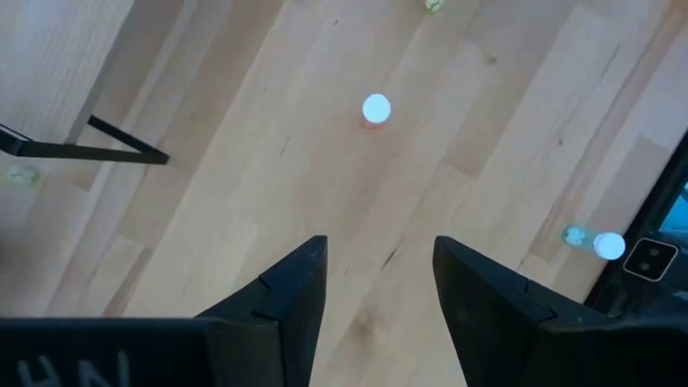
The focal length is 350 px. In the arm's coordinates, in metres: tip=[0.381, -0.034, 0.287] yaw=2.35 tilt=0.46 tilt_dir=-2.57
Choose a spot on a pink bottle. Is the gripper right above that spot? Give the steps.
Pink bottle: pixel (375, 110)
Spot straight below the gripper: (330, 238)
Error right in the image ~ 0.039 m
Error up in the image ~ 0.123 m
Image right, in the arm's axes = (cos(yaw), sin(yaw)) = (cos(2.35), sin(2.35)) = (-0.703, 0.711)
Image up, in the arm's axes = (-sin(yaw), cos(yaw)) = (-0.711, -0.703)
Move = error right * image right + error up * image up = 0.039 * (-0.703, 0.711) + 0.123 * (-0.711, -0.703) = (-0.115, -0.059) m
New position = tip + move = (0.381, -0.034) + (-0.115, -0.059) = (0.266, -0.093) m
Distance to move = sqrt((-0.115)**2 + (-0.059)**2) = 0.129 m
Lined up (within 0.02 m)? 0.129 >= 0.02, so no
